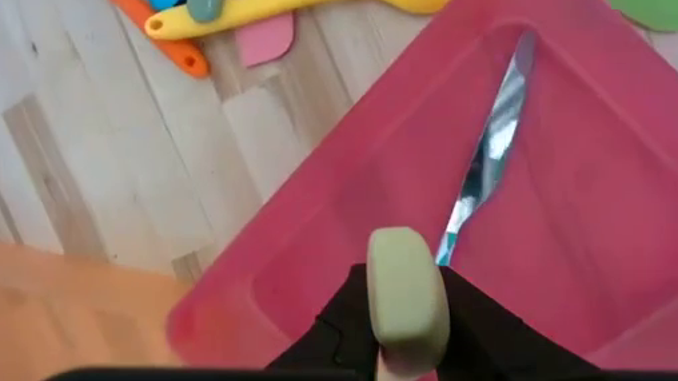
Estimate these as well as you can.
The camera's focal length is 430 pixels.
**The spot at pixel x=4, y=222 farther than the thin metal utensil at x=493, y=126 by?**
13.3 cm

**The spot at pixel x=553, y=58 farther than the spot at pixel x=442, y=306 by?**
13.4 cm

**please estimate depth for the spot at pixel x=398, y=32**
23.5 cm

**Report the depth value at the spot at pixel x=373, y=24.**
23.9 cm

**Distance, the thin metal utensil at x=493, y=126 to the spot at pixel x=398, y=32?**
7.2 cm

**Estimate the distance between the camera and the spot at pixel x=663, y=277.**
20.6 cm

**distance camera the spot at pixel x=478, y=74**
22.4 cm

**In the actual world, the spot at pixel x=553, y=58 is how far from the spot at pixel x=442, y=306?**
18.3 cm

